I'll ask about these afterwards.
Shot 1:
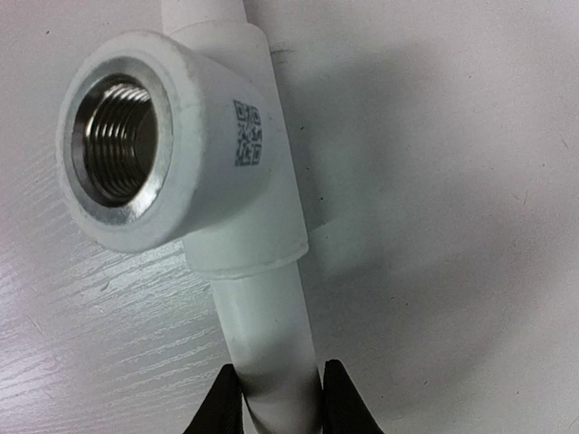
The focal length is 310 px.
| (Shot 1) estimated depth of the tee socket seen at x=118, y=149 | 5.6 cm |
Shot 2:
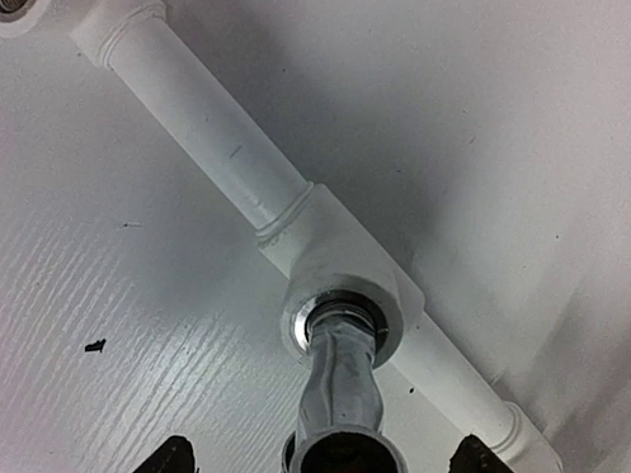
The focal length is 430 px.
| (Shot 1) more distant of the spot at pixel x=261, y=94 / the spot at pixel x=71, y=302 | the spot at pixel x=71, y=302 |
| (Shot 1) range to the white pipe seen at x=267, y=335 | 8.0 cm |
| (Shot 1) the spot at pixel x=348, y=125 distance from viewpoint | 10.1 cm |
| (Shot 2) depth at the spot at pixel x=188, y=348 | 17.2 cm |
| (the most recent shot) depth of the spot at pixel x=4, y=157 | 14.5 cm |
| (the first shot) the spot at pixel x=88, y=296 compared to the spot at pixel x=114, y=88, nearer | the spot at pixel x=114, y=88 |
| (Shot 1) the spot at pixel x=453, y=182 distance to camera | 10.5 cm |
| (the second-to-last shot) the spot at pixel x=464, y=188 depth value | 10.5 cm |
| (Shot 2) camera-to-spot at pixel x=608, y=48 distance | 20.3 cm |
